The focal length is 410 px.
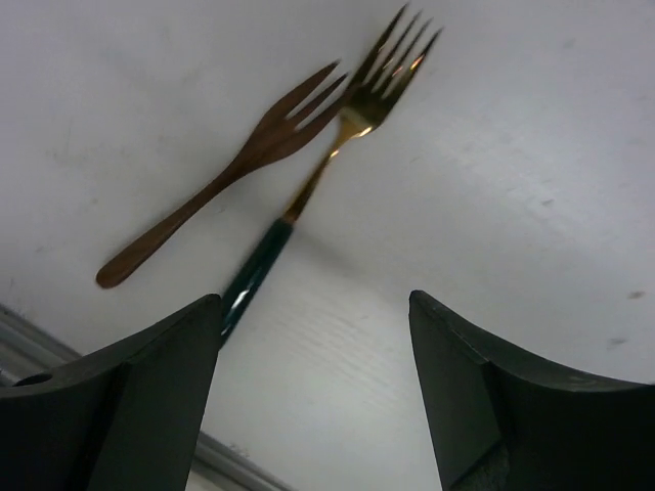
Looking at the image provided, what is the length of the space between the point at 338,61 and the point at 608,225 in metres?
0.158

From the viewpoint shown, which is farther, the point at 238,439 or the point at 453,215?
the point at 238,439

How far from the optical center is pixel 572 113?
0.192 metres

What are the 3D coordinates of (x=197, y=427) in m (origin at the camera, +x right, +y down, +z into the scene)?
(-0.040, 0.053, 0.120)

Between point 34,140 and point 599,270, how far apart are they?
29.5 cm

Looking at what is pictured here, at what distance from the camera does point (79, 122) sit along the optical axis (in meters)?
0.197

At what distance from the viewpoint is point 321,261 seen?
0.210 metres

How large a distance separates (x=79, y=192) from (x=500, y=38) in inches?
8.63

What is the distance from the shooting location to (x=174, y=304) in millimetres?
217

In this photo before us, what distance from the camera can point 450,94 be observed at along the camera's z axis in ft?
0.627

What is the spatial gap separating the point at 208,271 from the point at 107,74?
107 millimetres

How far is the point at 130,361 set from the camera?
0.085 m

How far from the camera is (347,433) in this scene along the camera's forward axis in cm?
23.2

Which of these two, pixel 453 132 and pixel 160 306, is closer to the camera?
pixel 453 132

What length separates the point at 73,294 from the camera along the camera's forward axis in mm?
217

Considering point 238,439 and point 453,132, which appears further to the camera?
point 238,439

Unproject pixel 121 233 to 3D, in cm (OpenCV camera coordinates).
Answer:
(-10.8, -0.8, 20.9)
